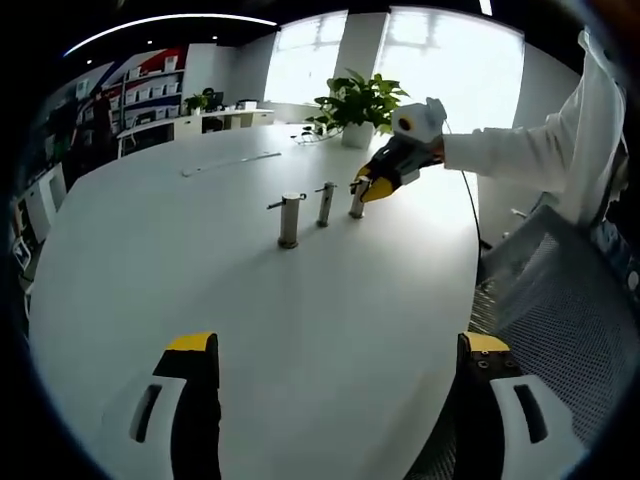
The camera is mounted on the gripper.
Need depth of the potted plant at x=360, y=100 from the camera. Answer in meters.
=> 0.721 m.
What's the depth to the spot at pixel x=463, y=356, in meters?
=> 0.081 m.
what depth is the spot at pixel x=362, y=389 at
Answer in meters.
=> 0.135 m.
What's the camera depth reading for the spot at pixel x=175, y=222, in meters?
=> 0.247 m.
